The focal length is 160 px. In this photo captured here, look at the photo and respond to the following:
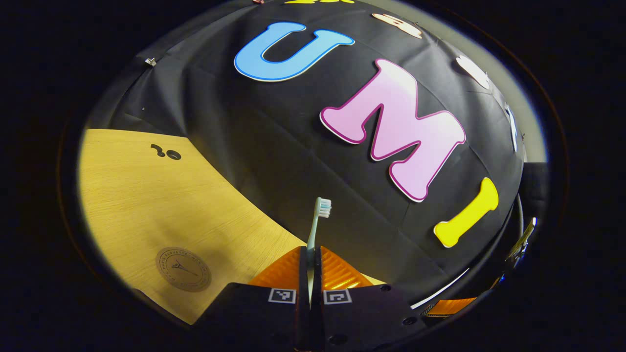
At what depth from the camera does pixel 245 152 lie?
1.284ft

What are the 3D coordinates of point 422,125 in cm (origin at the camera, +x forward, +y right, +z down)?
(30.6, 28.2, -15.9)

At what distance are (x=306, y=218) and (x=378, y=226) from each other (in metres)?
0.199

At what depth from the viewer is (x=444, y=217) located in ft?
1.123

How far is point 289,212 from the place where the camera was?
421 millimetres

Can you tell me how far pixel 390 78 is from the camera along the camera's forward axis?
290 millimetres

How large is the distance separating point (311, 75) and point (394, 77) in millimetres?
224

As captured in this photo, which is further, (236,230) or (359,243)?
(359,243)

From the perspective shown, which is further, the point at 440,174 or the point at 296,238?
the point at 296,238

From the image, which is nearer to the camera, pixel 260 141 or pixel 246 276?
pixel 246 276

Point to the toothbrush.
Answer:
(315, 230)

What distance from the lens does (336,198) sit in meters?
0.382

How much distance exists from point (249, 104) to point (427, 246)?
2.389 feet

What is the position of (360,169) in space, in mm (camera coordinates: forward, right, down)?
(354, 111, -28)

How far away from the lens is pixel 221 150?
0.414 meters

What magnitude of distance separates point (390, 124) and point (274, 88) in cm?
30.5

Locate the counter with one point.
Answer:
(146, 205)

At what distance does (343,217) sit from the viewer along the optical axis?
392 mm

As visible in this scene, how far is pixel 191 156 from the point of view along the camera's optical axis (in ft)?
1.341
